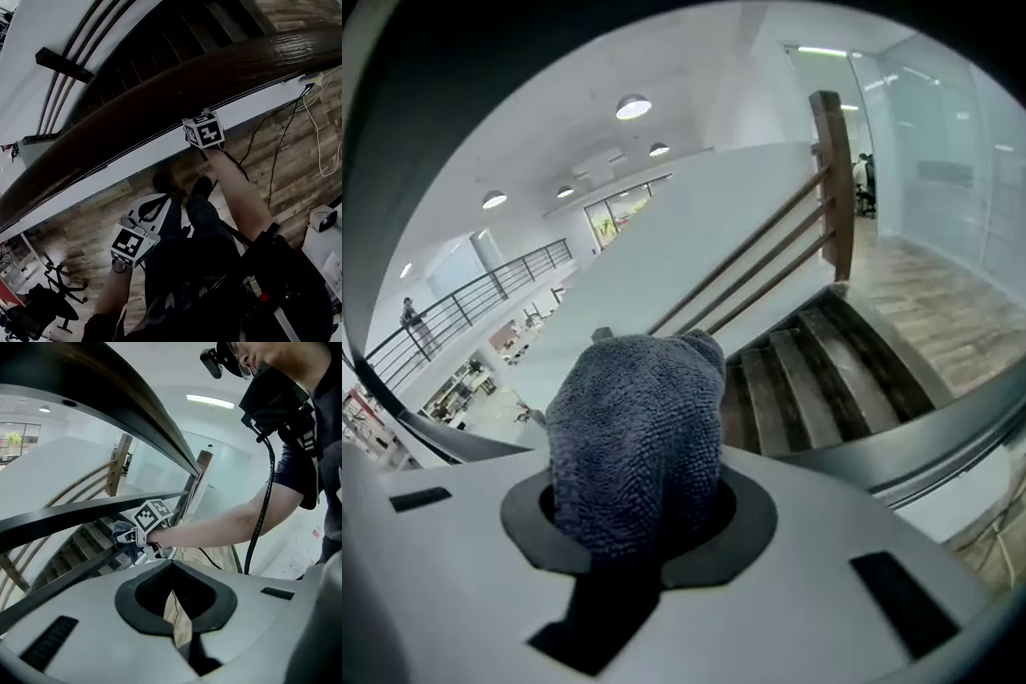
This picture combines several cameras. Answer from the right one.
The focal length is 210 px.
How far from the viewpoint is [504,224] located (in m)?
3.847

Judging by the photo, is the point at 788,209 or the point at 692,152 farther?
the point at 692,152

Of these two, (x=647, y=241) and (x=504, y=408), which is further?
(x=504, y=408)

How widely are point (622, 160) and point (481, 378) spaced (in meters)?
9.053

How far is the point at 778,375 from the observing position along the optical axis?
1.392m

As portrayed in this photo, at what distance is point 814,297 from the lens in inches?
55.39

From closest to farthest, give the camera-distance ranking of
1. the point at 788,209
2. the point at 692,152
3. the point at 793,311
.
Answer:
1. the point at 788,209
2. the point at 793,311
3. the point at 692,152

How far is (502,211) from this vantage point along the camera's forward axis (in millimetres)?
3597

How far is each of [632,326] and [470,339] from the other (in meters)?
4.067

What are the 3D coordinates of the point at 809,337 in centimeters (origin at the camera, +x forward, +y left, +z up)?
(131.7, -84.1, 3.0)

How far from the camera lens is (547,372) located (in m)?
2.260

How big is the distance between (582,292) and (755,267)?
1386 mm

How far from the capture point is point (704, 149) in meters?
4.550

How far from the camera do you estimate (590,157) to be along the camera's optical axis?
3837mm

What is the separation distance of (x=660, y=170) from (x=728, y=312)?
5933 millimetres

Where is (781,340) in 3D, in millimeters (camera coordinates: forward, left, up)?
(1468, -702, 4)

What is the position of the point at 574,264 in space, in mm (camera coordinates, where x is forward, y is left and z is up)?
(6619, 3927, 2881)

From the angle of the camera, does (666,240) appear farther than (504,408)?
No

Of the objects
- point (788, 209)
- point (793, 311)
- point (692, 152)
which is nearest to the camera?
point (788, 209)

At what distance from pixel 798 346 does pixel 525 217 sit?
291.97 inches

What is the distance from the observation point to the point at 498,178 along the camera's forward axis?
2.547 meters

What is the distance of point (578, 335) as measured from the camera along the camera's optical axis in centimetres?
186.5

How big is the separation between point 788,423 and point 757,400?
0.787ft
